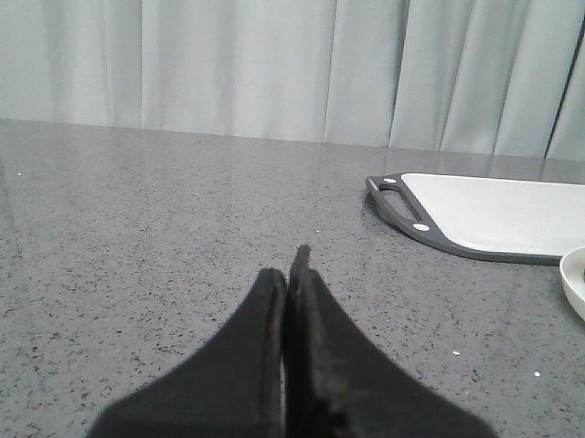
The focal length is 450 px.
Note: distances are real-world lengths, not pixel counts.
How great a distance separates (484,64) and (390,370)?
2.599 feet

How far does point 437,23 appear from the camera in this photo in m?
0.73

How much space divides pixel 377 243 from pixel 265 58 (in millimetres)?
452

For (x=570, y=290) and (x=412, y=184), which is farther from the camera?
(x=412, y=184)

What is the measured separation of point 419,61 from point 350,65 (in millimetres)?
114

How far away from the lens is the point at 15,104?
0.76 metres

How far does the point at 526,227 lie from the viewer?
0.45 metres

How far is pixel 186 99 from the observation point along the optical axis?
2.509ft

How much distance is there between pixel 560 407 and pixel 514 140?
656 millimetres

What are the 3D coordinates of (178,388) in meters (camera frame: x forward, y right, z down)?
(0.064, -0.016, 0.027)

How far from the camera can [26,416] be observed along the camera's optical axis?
0.662 ft

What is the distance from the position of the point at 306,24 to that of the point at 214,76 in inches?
6.85

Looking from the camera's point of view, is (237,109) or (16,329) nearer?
(16,329)

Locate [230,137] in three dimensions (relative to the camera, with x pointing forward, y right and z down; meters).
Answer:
(0.779, -0.109, -0.107)

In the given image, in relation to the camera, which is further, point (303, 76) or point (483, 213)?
point (303, 76)

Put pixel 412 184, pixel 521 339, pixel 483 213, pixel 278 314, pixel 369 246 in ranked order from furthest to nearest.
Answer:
1. pixel 412 184
2. pixel 483 213
3. pixel 369 246
4. pixel 521 339
5. pixel 278 314

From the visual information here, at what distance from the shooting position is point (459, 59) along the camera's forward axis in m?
0.75

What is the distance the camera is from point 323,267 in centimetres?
35.4

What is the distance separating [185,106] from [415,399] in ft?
2.48

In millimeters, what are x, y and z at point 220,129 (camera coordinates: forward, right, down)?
(785, -127, -122)

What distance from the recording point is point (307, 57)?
0.75 m

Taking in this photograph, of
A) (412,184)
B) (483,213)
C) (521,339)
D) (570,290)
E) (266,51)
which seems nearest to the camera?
(521,339)

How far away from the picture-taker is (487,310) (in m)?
0.31
